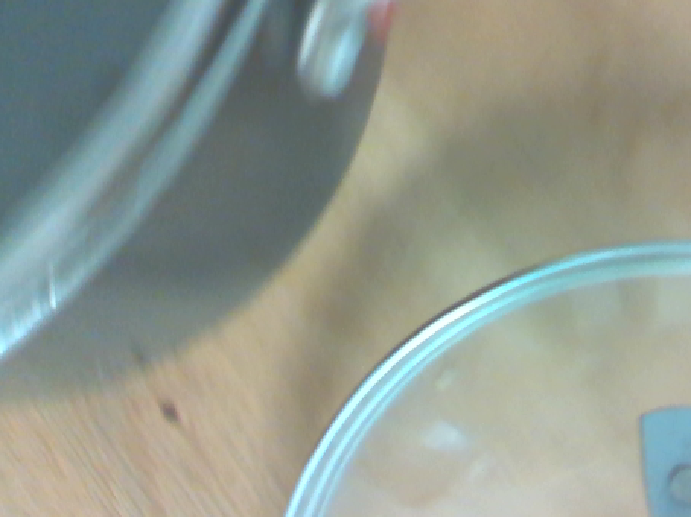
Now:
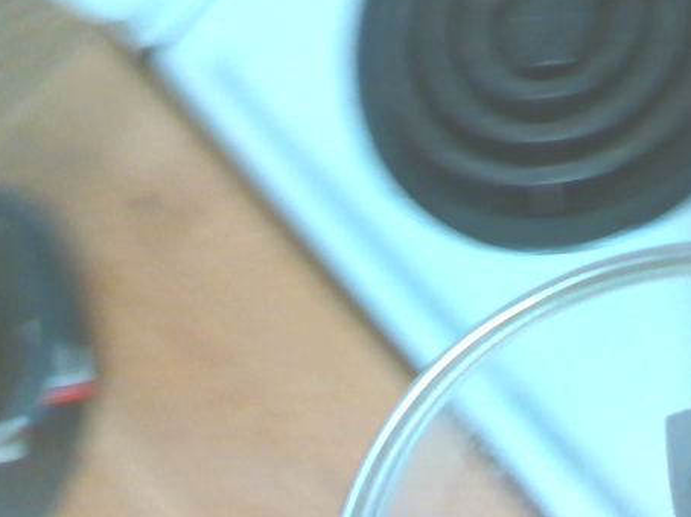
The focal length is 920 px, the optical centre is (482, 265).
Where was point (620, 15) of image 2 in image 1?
out of view
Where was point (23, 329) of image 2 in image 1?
out of view
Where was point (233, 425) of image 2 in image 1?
[624, 185]
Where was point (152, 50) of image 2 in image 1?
out of view
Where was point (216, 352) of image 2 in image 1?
[608, 48]
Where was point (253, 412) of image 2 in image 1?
[666, 170]
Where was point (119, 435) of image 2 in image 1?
[394, 165]
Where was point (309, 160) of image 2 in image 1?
out of view
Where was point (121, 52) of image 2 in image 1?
out of view
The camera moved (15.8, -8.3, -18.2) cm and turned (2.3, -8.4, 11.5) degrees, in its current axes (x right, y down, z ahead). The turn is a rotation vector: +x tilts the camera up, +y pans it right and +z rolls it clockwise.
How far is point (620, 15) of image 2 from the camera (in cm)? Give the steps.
Same point in image 1: out of view, so can't triangulate
Depth ≈ 35.6 cm
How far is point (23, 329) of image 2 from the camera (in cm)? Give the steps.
Same point in image 1: out of view, so can't triangulate
Depth ≈ 37.1 cm
